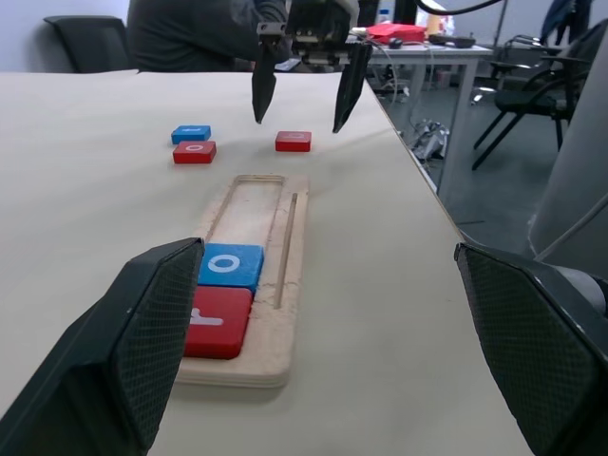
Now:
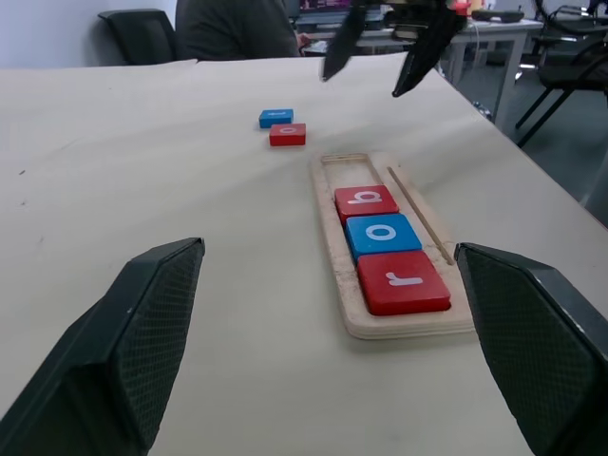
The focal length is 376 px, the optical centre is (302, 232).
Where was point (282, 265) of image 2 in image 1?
hidden
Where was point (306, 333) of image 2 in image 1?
hidden
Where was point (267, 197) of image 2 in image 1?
[155, 220]
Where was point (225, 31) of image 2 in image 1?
[180, 43]
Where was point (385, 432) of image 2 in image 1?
out of view
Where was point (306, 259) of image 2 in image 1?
hidden
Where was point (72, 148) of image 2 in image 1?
out of view
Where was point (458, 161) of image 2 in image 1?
[363, 185]
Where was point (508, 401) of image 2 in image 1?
on the gripper
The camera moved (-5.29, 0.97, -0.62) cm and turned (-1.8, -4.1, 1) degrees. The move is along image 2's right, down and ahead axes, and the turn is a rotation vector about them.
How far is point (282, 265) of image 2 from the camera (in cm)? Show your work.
Match in image 1: hidden, so can't triangulate
Depth by eye ≈ 18.6 cm
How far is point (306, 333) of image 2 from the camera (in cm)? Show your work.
Match in image 1: hidden, so can't triangulate
Depth by eye ≈ 15.2 cm
